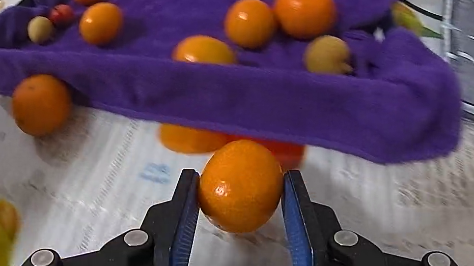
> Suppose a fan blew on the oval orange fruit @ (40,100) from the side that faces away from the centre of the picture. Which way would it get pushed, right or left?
right
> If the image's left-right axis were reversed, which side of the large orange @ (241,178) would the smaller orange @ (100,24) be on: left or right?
right
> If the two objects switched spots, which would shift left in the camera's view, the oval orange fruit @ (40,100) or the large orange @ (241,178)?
the large orange
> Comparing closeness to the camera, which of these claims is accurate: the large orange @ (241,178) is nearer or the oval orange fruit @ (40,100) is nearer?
the large orange is nearer
